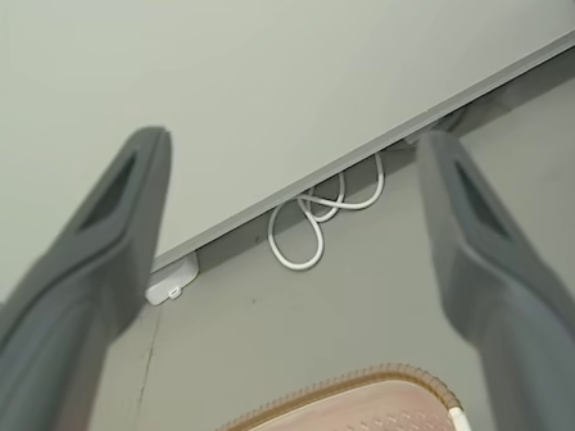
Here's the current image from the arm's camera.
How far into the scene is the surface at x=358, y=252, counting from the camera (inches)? 32.7 inches
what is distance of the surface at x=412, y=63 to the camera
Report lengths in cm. 75.5 centimeters
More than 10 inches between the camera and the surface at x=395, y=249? yes
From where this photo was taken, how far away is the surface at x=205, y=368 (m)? 0.852 meters
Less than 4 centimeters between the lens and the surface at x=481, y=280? no
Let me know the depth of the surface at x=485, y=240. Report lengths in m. 0.080 meters
